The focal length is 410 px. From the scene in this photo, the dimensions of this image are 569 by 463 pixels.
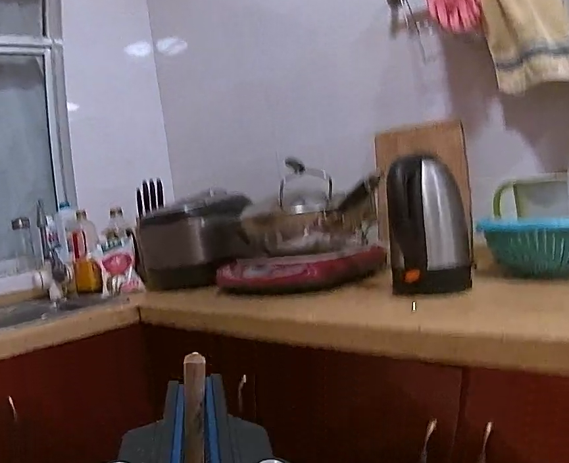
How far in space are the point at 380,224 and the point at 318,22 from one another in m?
0.65

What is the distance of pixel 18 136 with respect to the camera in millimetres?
1326

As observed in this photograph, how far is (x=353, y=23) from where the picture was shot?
42.24 inches

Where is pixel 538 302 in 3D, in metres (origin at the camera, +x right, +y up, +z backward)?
(0.376, -0.083, -0.495)

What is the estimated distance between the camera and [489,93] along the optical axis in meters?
0.87

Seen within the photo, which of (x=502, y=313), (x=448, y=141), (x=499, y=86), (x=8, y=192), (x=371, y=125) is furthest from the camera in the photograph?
(x=8, y=192)

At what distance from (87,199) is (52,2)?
38.00 inches

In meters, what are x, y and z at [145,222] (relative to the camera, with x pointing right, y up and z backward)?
(-0.363, 0.027, -1.021)

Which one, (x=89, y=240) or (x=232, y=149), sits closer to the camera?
(x=89, y=240)

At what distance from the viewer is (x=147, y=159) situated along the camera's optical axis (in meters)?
1.59

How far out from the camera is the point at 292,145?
1268 mm

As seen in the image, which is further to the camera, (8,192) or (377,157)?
(8,192)

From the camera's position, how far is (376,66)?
1057 millimetres

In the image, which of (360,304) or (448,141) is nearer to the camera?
(360,304)

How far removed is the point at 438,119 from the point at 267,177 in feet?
1.98

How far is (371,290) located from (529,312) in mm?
328

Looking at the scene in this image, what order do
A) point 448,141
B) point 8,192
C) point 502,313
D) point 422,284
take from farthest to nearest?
point 8,192 → point 448,141 → point 422,284 → point 502,313

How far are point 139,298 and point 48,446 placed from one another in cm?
43.7

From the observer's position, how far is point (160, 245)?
992 mm

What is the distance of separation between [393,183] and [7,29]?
172.8 cm

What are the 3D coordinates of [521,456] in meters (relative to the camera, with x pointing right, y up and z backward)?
(0.312, -0.249, -0.377)

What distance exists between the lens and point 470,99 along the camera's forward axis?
906 millimetres

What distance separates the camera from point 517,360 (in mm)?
380
